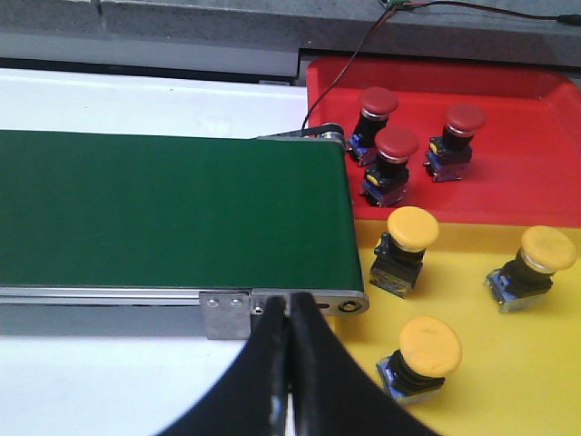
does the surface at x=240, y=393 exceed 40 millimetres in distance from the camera yes
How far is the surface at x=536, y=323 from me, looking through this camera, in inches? About 14.4 inches from the camera.
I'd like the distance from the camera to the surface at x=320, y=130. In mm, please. That's 406 millimetres.
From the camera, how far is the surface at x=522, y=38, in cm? Roughly 50.1 centimetres from the viewpoint.
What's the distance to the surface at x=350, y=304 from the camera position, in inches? About 12.0 inches from the camera.
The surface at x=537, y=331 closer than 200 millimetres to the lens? no
